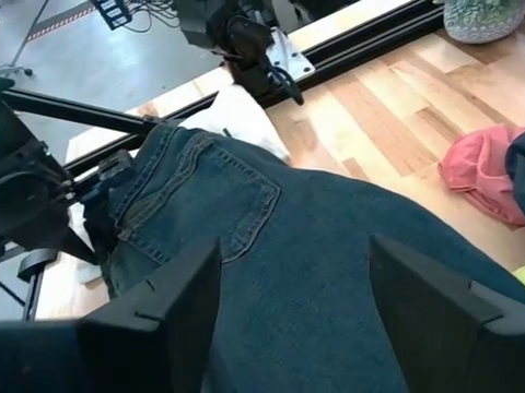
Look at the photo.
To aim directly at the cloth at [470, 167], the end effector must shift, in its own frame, down.
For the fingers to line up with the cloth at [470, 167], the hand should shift 17.0 centimetres to the right.
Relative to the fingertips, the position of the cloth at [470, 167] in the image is higher.
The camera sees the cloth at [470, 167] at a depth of 31.5 centimetres.
